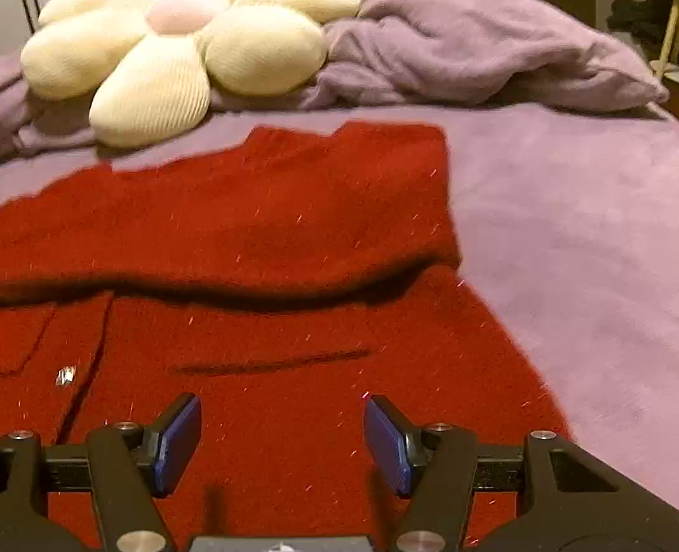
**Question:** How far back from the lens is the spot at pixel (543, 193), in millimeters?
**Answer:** 350

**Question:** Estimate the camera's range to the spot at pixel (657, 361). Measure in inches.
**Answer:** 8.1

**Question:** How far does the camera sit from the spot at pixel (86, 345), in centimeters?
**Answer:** 24.0

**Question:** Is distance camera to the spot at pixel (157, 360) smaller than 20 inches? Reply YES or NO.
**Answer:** YES

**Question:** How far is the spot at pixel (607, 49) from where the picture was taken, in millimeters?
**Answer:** 460

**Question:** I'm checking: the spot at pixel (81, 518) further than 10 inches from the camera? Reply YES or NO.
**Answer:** NO

